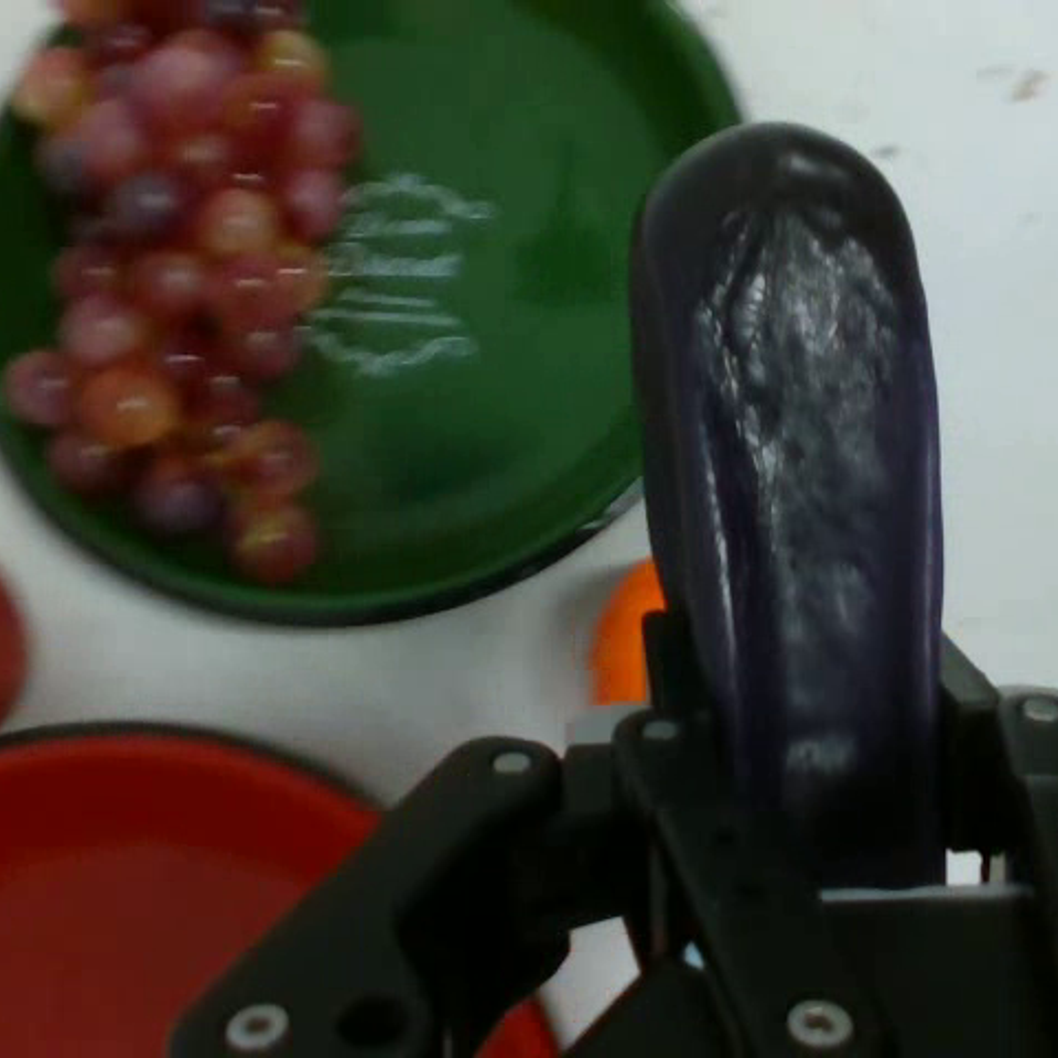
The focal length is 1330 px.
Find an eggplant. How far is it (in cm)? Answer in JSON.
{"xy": [779, 309], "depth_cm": 15.6}
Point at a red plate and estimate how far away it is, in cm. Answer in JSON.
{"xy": [69, 880], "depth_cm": 33.7}
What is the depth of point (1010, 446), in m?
0.365
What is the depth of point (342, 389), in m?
0.368
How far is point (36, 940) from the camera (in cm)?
33.6
